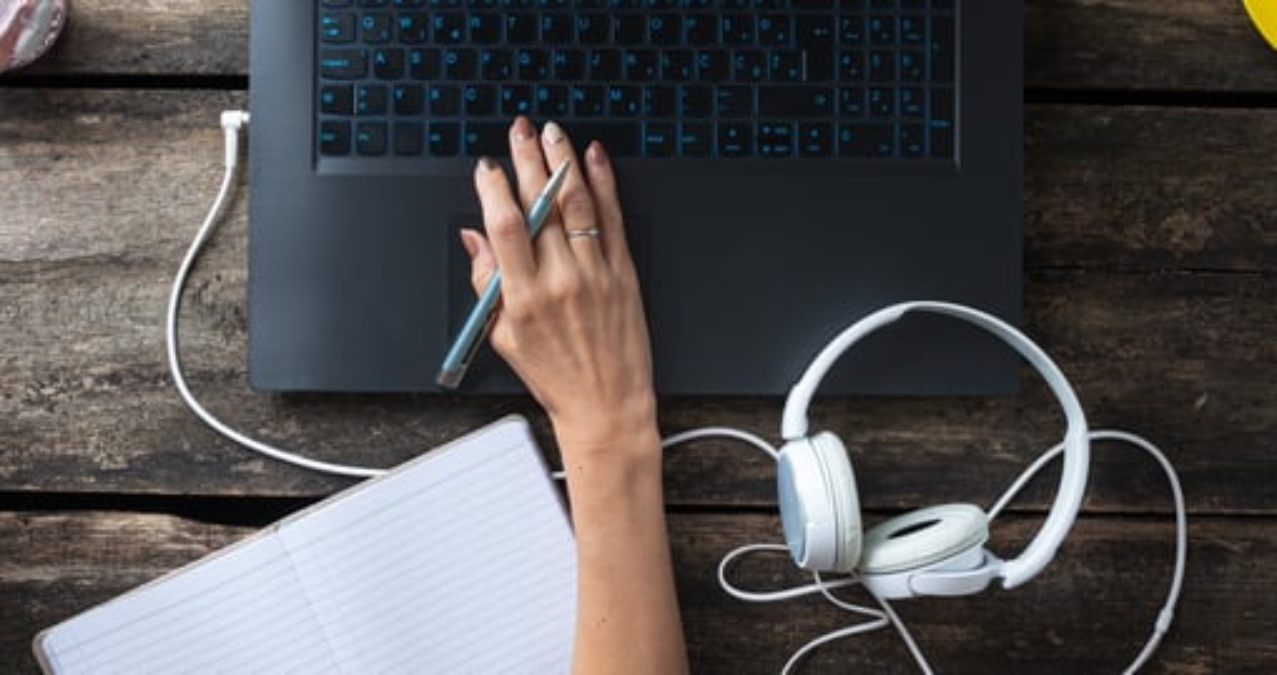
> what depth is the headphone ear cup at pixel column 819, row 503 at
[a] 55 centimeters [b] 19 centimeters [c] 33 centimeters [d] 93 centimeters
d
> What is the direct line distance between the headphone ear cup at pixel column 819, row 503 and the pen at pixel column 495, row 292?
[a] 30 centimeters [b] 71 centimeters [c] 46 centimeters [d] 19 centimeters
d
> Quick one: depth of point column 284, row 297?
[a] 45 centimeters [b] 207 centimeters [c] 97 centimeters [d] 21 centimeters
c
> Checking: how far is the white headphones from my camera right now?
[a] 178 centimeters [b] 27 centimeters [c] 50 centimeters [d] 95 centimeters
d
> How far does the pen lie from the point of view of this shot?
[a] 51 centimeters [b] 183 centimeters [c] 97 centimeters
c
